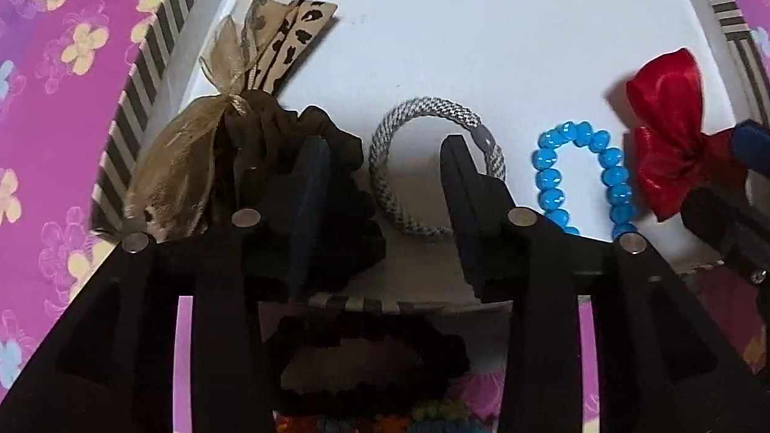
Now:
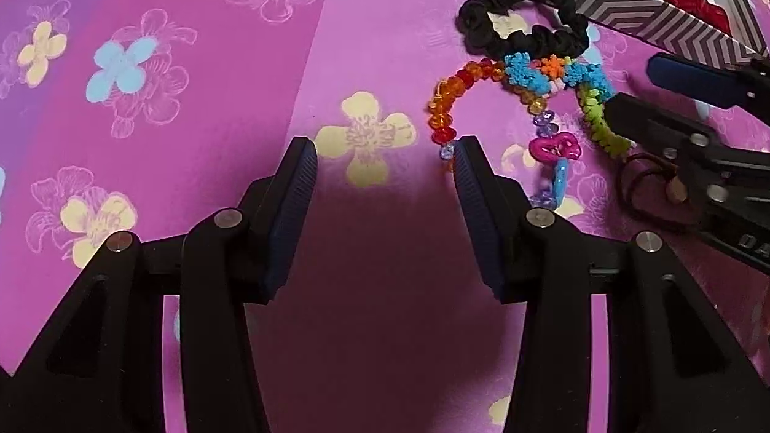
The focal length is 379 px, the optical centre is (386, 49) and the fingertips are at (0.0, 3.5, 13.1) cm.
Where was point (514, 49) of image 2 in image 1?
[326, 414]
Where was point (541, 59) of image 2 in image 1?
[372, 418]
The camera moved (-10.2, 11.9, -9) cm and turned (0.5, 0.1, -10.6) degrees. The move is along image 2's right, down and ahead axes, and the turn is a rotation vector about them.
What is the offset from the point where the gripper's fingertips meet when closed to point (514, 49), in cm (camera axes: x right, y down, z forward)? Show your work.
Same point in image 1: (326, 414)
Lens distortion: too large to triangulate
Depth by eye ~ 17.1 cm
Right of the camera ~ 6.0 cm
Down from the camera ~ 0.0 cm
From the fingertips = (right, down, depth) - fingertips = (6.0, 0.0, 17.1) - (0.0, 3.5, 13.1) = (6.0, -3.5, 4.0) cm
Between the fingers? no
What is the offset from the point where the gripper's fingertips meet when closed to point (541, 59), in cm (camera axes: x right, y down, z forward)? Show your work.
Same point in image 1: (372, 418)
Lens distortion: too large to triangulate
Depth by eye ~ 17.3 cm
Right of the camera ~ 7.5 cm
Down from the camera ~ 0.5 cm
From the fingertips = (right, down, depth) - fingertips = (7.5, 0.5, 17.3) - (0.0, 3.5, 13.1) = (7.5, -3.0, 4.2) cm
Between the fingers? no
